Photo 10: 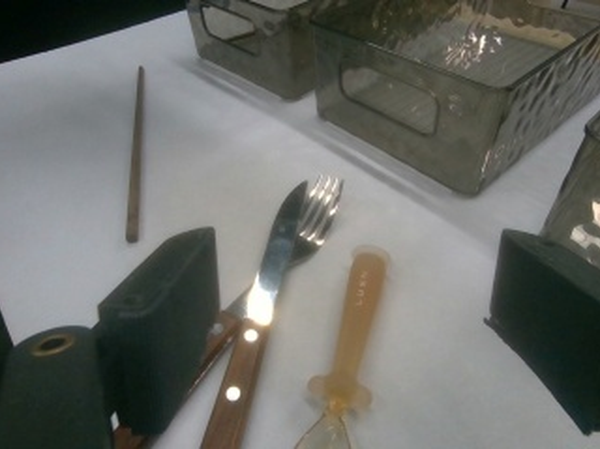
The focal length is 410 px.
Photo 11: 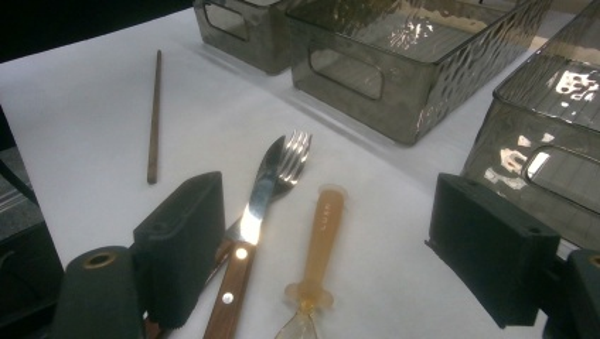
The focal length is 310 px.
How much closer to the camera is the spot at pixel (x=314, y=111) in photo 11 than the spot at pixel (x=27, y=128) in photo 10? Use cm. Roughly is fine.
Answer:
5 cm
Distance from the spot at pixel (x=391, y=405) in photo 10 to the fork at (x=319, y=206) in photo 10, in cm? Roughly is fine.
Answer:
13 cm
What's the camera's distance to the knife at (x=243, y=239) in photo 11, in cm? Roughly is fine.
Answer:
20 cm
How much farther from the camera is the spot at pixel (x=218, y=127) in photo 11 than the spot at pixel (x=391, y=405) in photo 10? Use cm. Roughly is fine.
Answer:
12 cm
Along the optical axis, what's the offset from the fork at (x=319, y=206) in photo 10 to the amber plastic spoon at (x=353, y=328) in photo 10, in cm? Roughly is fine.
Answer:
-7 cm
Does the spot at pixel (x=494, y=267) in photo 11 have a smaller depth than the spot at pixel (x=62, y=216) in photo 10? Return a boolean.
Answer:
True
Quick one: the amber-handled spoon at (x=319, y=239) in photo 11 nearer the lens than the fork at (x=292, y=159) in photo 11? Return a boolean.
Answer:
True
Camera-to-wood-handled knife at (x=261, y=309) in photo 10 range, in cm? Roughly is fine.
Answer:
21 cm
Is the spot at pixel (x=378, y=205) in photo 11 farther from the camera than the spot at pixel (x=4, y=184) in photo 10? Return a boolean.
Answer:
False
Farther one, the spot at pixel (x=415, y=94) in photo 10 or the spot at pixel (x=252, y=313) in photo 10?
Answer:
The spot at pixel (x=415, y=94) in photo 10
